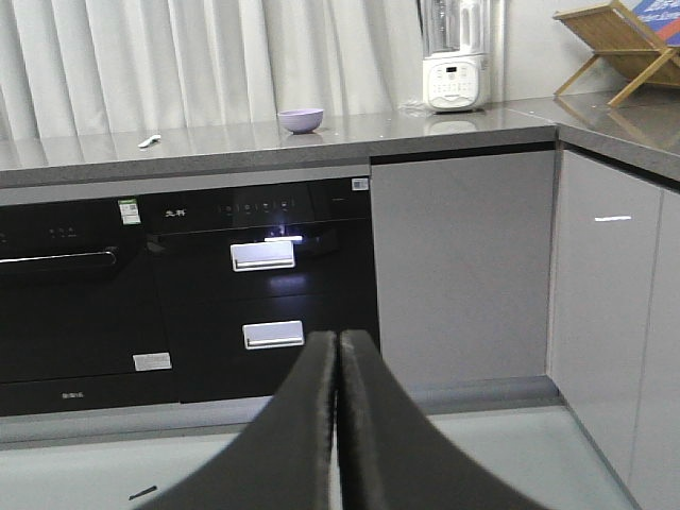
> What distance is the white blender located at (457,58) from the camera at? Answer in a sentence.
It's roughly 1.58 meters from the lens.
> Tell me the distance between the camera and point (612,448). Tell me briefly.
Maybe 1.17 meters.
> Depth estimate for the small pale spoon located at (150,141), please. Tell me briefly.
About 1.53 meters.
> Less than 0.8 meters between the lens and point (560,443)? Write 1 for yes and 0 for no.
0
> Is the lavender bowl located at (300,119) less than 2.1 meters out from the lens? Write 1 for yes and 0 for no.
1
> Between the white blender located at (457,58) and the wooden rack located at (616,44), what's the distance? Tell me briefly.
About 0.46 meters, straight-line.
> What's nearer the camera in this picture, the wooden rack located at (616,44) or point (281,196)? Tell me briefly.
Going with point (281,196).
